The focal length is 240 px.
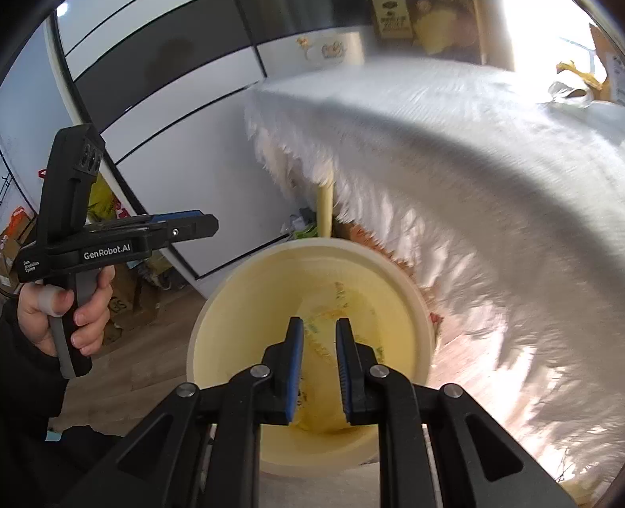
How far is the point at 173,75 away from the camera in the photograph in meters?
0.469

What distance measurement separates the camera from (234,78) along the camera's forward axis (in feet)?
1.807

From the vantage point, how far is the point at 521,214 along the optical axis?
69 millimetres

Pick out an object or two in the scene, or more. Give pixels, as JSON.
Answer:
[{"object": "round pale-yellow plastic waste bin", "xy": [314, 312]}]

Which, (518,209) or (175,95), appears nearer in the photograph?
(518,209)

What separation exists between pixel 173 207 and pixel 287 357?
2.728 feet

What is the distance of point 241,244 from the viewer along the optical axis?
956 millimetres

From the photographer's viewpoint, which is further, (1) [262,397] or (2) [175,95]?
(2) [175,95]

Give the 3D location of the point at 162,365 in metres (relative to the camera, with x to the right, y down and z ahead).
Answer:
(-0.675, 0.493, 0.853)

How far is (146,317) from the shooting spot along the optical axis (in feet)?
3.361

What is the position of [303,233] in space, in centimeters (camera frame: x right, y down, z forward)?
(-3.0, -7.0, 82.4)

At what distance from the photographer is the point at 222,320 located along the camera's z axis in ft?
0.814

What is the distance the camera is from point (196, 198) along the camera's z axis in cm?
75.7

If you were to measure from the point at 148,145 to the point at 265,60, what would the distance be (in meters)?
0.439

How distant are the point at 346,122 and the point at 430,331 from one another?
0.178 metres

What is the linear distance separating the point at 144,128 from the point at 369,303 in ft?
2.536

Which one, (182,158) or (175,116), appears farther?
(182,158)

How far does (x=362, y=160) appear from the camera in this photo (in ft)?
0.576
